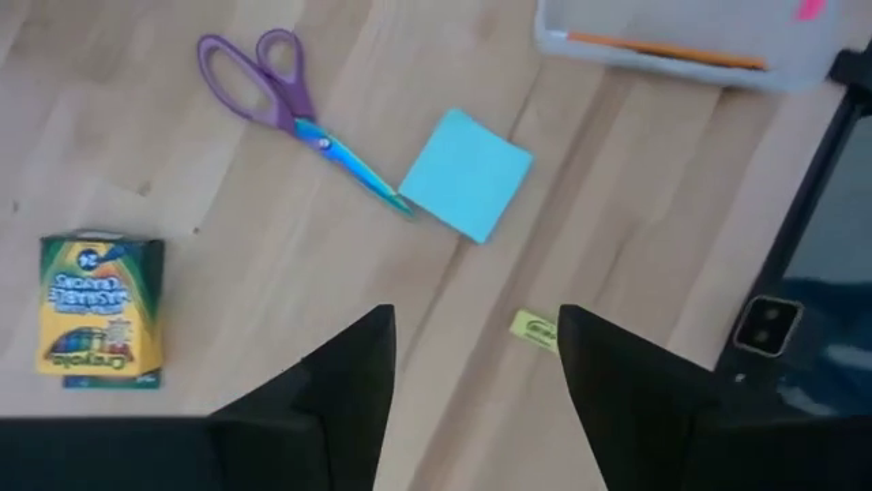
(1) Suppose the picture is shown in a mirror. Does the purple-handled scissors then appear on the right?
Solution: yes
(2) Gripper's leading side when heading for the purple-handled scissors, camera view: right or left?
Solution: left
